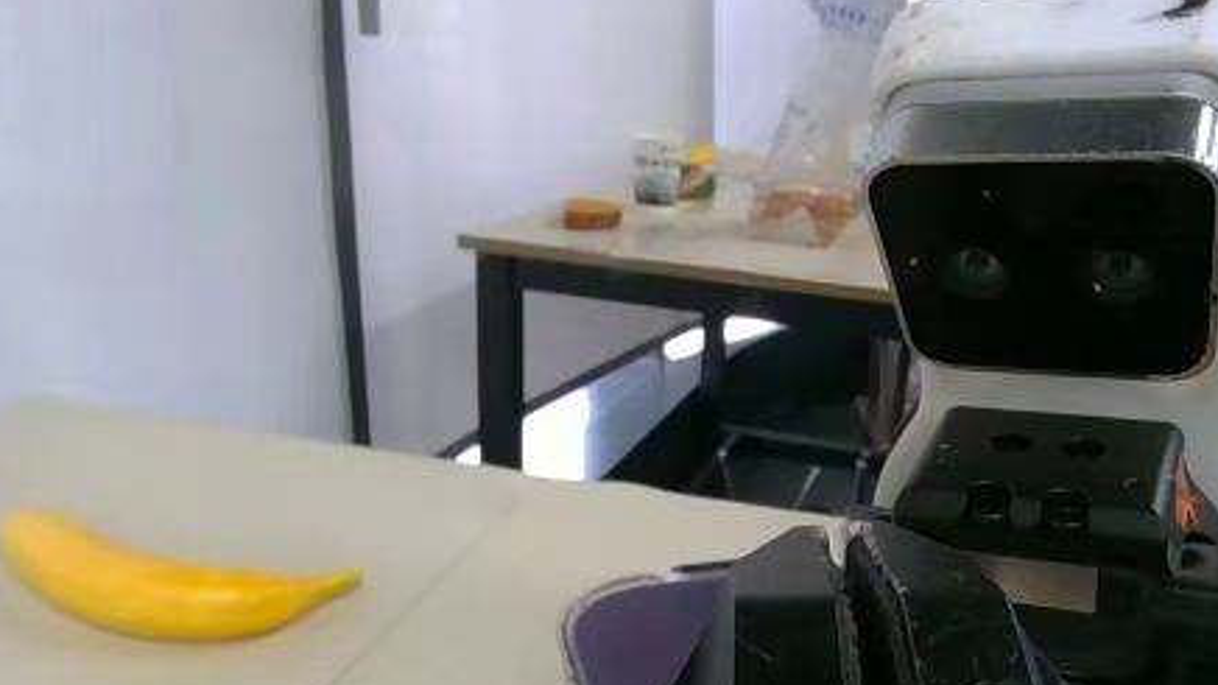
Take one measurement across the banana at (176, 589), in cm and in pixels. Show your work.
Real size ≈ 14.8 cm
Edge pixels: (6, 557), (303, 614)
Size in the image = √((303 − 6)² + (614 − 557)²) = 302 px
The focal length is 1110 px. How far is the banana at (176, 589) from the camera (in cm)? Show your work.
Distance from the camera = focal length × real size / size in the image = 1110 × 14.8 / 302 = 54.4 cm
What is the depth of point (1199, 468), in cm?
16.4
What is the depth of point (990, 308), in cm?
14.6
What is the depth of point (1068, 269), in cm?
13.6
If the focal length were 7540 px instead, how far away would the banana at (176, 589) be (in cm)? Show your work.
Distance from the camera = focal length × real size / size in the image = 7540 × 14.8 / 302 = 369.5 cm
